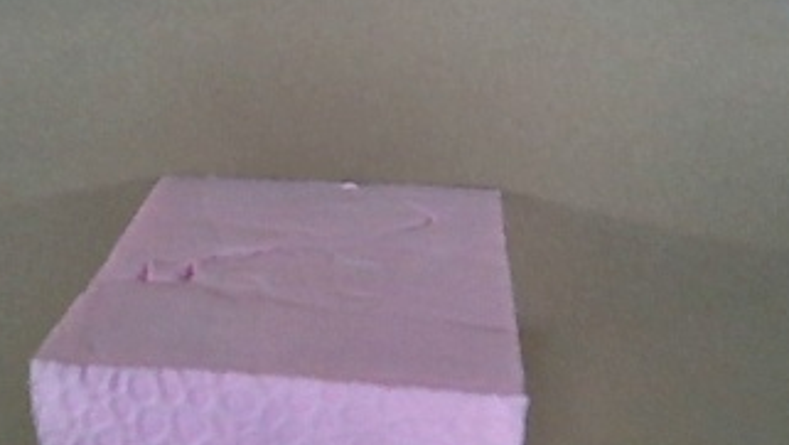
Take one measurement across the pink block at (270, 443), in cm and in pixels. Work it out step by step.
Real size ≈ 5.9 cm
Edge pixels: (40, 443), (522, 443)
Size in pixels = 522 - 40 = 482 px
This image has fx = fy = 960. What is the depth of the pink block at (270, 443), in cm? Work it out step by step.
Depth = focal length * real size / size in pixels = 960 * 5.9 / 482 = 11.8 cm
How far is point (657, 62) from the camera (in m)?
0.159
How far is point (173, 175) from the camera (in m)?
0.172
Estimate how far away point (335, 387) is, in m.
0.112
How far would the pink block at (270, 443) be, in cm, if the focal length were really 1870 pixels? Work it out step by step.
Depth = focal length * real size / size in pixels = 1870 * 5.9 / 482 = 22.9 cm
